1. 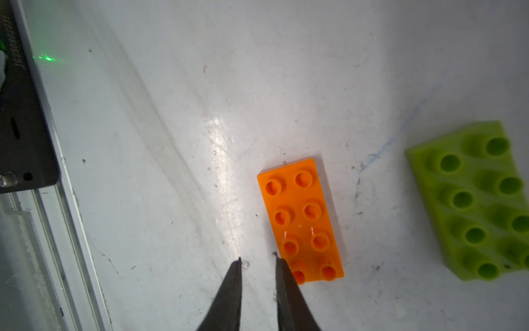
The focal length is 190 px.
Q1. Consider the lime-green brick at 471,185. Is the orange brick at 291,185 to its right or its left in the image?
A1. Left.

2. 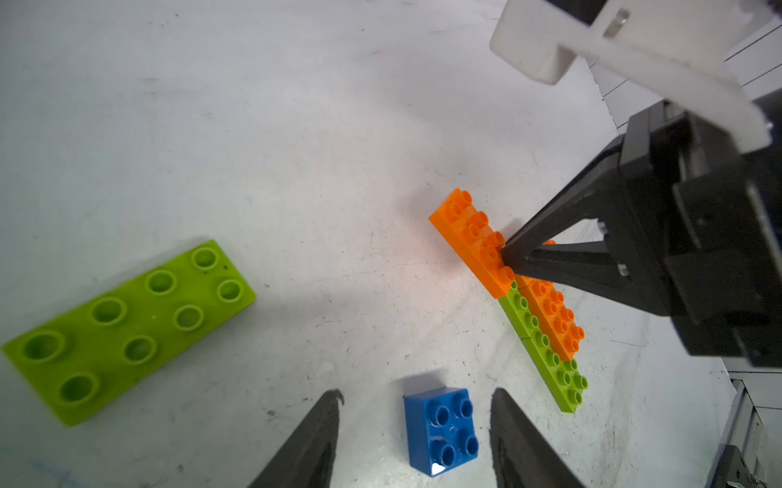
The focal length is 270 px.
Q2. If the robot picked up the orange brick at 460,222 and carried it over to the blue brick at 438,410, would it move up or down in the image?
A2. Down.

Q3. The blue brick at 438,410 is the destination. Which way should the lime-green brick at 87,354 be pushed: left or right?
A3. Right.

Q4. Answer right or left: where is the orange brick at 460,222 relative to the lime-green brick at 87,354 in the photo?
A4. Right.

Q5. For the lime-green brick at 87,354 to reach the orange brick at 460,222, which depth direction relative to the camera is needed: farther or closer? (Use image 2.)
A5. Farther.

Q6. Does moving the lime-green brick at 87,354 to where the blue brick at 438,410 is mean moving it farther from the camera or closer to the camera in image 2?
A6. Farther.

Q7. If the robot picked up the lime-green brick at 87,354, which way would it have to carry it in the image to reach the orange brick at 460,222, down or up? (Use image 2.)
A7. Up.

